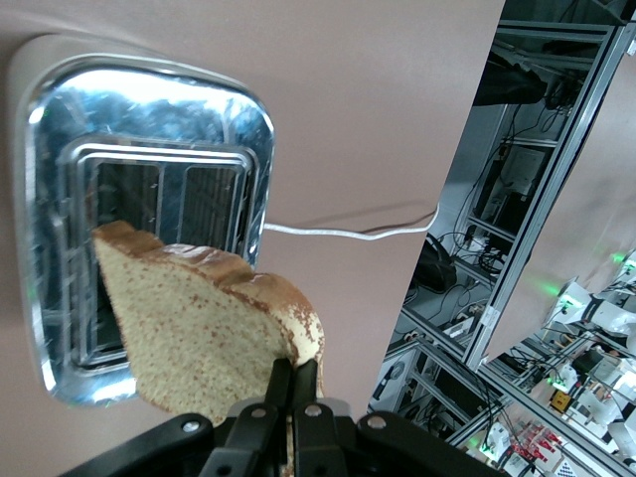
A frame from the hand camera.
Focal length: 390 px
### I need to know which of pixel column 312, row 273 and the bread @ column 199, row 328 is farther from the camera.
pixel column 312, row 273

### From the camera, how far is pixel column 93, row 459? (Unit: millimetres) Just the number.
96

### How far away does pixel column 355, row 233 sit from the point where this was shot? (Unit: millimetres) Just the number.
652

### What distance is pixel column 107, row 237 from the camera at? (Unit: millimetres) Just the number.
185

### Say whether pixel column 110, row 137 sits closer to the lens than pixel column 302, row 114 does.
Yes

